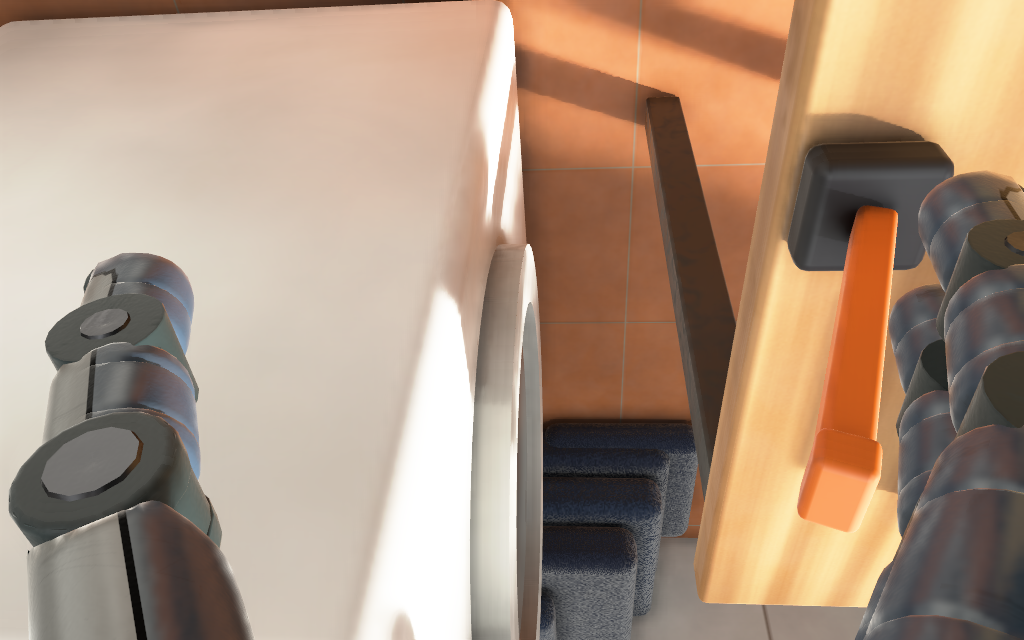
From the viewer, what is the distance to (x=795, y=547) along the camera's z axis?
460mm

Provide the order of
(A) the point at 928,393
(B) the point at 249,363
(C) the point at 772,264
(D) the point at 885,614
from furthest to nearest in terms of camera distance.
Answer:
(B) the point at 249,363 > (C) the point at 772,264 > (A) the point at 928,393 > (D) the point at 885,614

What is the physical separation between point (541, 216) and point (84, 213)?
681 mm

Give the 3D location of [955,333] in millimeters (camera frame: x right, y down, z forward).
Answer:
(50, 2, 84)

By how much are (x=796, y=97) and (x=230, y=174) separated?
1.573ft

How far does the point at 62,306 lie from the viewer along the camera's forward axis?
49.0 centimetres

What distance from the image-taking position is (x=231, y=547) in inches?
13.44

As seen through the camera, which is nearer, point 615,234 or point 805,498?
point 805,498

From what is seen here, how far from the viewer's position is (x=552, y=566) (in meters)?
1.282

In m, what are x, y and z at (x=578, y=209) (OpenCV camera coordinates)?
(0.101, -0.168, 1.127)

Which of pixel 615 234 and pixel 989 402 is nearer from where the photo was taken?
pixel 989 402

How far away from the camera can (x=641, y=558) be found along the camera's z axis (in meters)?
1.402

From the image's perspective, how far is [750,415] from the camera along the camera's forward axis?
0.385 meters

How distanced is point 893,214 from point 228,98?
65.0cm

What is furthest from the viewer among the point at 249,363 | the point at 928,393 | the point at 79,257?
the point at 79,257

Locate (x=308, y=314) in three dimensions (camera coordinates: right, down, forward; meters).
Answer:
(-0.129, -0.003, 0.467)

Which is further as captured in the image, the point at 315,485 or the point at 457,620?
the point at 457,620

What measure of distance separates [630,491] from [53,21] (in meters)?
1.134

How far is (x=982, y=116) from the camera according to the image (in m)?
0.272

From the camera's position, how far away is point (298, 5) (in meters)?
0.952

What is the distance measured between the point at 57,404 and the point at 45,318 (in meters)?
0.464

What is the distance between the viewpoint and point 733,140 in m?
1.037

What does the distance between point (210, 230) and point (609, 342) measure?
2.811ft
